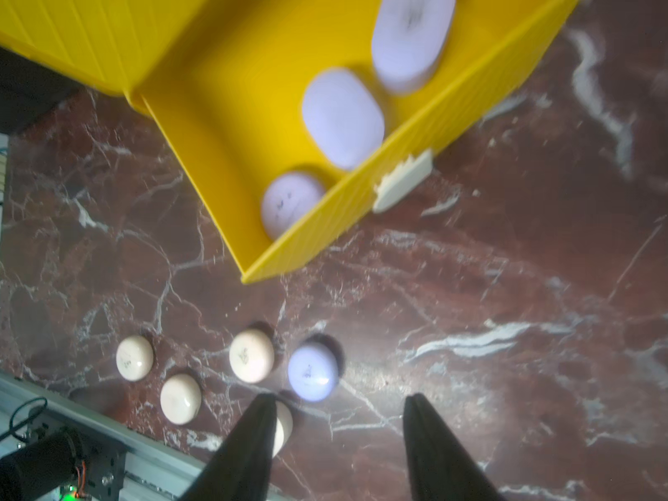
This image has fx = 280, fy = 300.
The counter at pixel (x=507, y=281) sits 0.226 meters from the camera.
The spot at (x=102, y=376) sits 0.394 meters from the camera.
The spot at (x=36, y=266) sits 0.453 meters from the camera.
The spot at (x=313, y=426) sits 0.284 meters from the camera.
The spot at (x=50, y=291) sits 0.439 meters from the camera.
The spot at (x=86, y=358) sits 0.407 meters from the camera.
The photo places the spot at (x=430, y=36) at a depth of 0.155 meters.
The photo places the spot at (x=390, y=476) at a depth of 0.257 meters.
